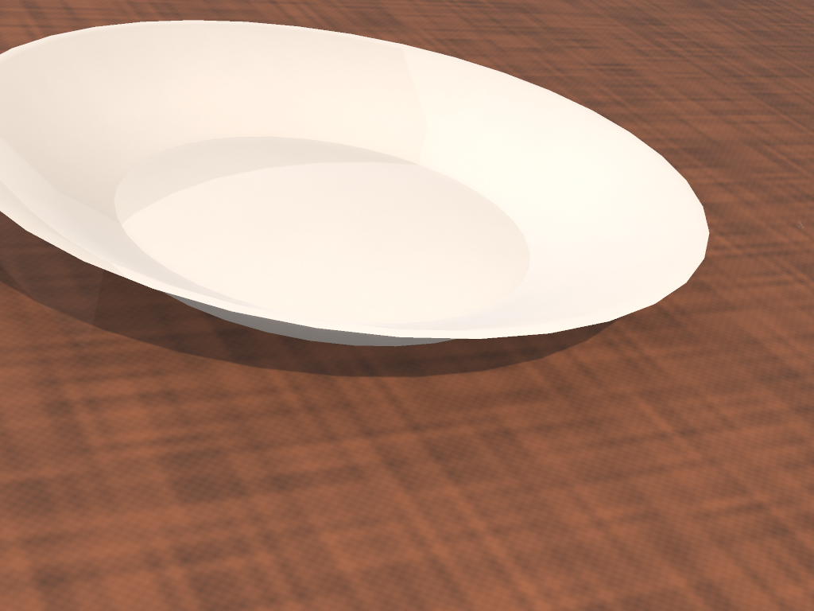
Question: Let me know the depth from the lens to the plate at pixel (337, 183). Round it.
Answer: about 38 centimeters

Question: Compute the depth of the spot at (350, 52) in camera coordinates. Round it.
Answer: about 42 centimeters

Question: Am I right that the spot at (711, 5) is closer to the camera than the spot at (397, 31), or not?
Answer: no

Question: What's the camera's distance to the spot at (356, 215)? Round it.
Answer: about 36 centimeters

